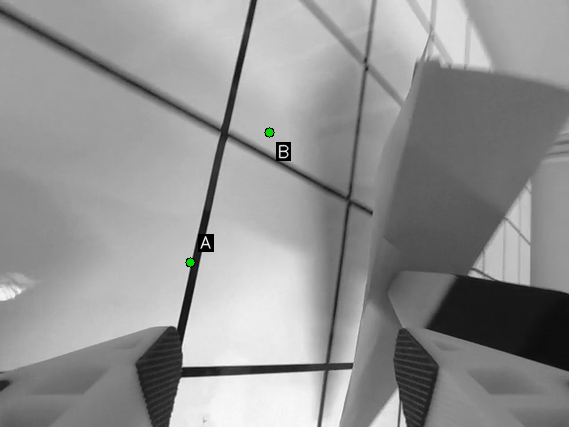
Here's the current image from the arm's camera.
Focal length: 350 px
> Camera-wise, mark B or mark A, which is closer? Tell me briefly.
Mark A is closest.
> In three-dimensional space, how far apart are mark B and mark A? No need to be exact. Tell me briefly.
That's roughly 76 mm.
